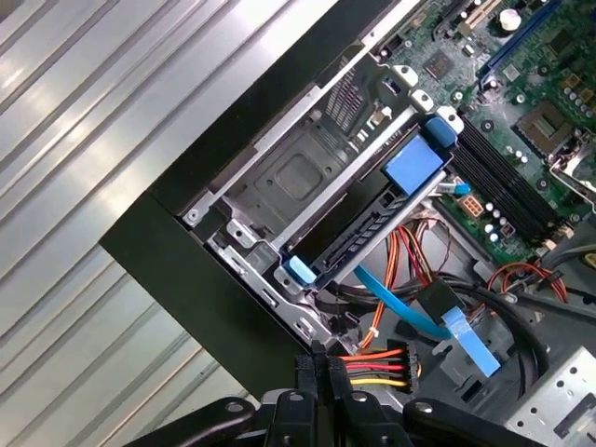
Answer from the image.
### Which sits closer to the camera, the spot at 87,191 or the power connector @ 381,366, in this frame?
power connector @ 381,366

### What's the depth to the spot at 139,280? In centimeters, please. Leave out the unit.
18.0

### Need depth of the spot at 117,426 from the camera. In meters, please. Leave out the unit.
0.354

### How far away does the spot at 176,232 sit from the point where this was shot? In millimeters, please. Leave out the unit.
180

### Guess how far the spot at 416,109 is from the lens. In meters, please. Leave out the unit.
0.201

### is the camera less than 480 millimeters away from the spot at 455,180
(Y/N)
Y

